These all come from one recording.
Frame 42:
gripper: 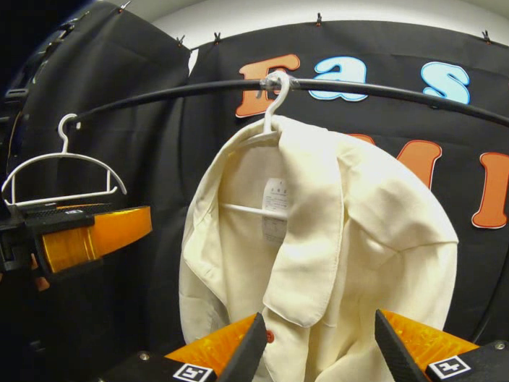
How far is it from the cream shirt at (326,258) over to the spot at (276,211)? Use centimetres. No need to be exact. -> 10
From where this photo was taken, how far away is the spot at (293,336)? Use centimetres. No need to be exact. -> 19
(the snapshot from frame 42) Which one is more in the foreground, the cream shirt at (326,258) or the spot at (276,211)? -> cream shirt at (326,258)
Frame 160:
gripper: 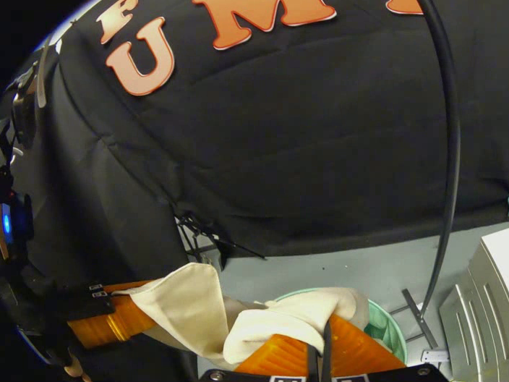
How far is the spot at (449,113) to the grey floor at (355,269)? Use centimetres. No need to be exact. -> 99
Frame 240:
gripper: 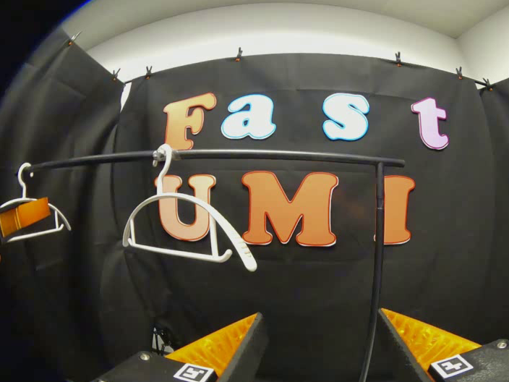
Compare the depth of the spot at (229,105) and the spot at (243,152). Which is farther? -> spot at (229,105)
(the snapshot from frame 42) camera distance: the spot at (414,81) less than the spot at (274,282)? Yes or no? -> No.
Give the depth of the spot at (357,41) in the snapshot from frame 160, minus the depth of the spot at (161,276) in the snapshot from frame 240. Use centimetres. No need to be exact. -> -55
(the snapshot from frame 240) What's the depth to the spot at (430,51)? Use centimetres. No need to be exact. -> 95
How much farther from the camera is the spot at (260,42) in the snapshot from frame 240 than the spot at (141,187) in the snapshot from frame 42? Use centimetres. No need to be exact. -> 20
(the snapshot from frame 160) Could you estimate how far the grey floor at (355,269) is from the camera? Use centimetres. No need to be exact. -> 97
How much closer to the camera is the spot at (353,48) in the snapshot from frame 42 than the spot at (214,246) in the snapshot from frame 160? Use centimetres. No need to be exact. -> 46
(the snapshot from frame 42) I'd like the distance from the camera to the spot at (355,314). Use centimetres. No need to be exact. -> 19
